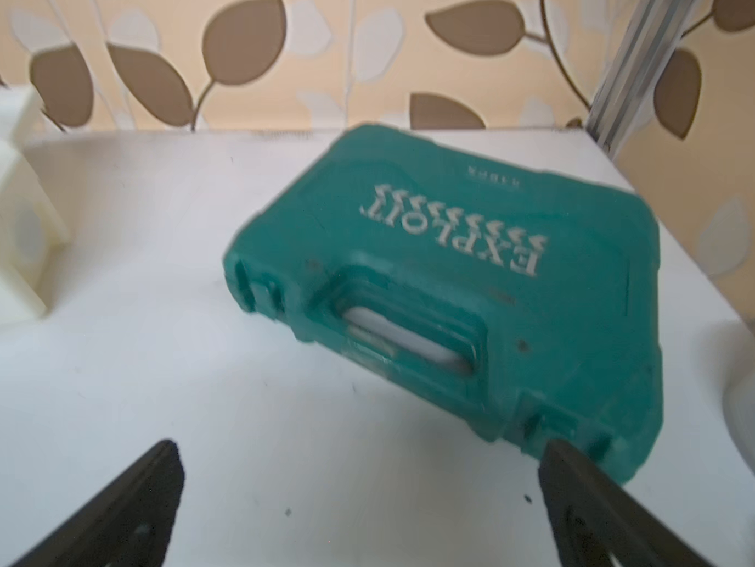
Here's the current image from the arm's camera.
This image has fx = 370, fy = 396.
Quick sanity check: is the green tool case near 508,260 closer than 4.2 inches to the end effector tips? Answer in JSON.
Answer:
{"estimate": false}
